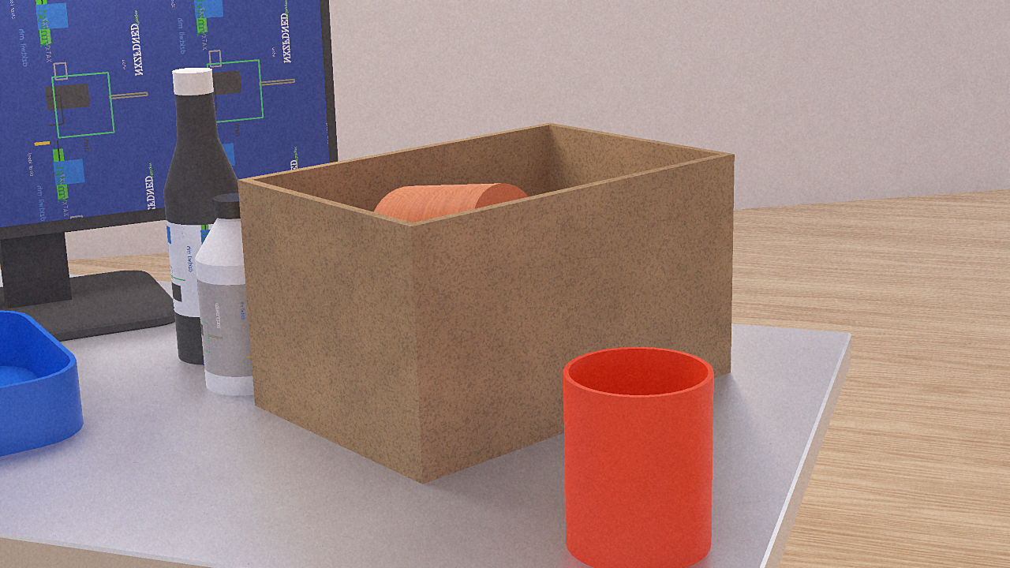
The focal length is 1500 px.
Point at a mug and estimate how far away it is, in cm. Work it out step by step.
Position in the image: (638, 457)
Edge pixels: (564, 457), (712, 457)
Size in the image = 712 − 564 = 148 px
Real size ≈ 8.2 cm
Distance = focal length × real size / size in the image = 1500 × 8.2 / 148 = 83.1 cm
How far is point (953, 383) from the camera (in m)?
2.871
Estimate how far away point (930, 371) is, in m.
2.938
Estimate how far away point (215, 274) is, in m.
1.102
